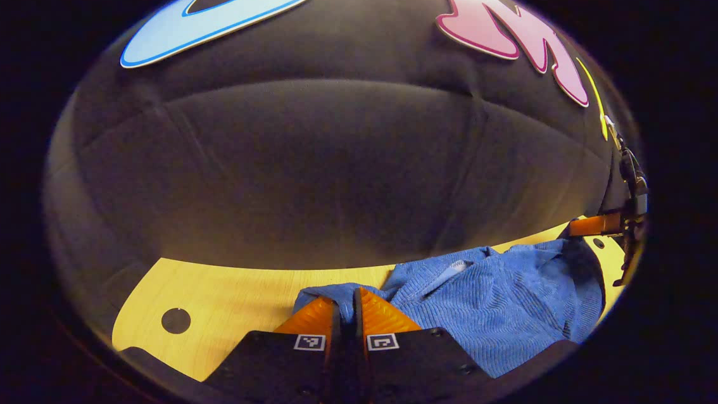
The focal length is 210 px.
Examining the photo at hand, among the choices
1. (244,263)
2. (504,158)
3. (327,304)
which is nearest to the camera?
(327,304)

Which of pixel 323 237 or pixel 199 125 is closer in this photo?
pixel 199 125

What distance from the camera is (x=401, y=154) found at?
186 mm

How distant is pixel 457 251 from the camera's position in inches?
11.33

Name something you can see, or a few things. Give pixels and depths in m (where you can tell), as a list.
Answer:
- blue knit garment (497,299)
- wooden bench (231,293): 0.221 m

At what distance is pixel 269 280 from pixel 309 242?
101 mm

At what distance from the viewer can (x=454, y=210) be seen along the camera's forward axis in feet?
0.776

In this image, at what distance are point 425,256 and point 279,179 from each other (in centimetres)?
23.9

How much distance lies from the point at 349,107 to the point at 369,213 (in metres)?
0.126

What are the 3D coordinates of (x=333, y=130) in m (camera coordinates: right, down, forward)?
(-0.021, -0.070, 0.165)

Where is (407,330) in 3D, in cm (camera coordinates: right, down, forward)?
(2.6, 7.2, 8.0)

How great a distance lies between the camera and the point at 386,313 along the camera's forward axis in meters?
0.100

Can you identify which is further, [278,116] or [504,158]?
[504,158]

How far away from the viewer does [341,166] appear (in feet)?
0.608

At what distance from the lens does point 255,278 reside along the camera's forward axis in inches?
9.72

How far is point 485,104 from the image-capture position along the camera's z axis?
0.530 feet

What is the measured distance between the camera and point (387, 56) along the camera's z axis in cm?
13.0

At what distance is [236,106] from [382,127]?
13.3cm
